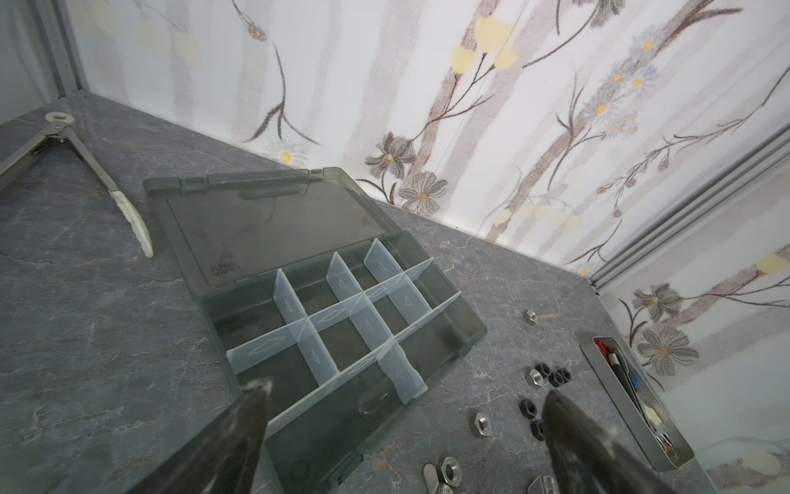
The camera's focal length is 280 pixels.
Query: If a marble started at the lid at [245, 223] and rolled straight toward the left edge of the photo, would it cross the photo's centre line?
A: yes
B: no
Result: B
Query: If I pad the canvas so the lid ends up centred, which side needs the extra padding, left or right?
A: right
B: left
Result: B
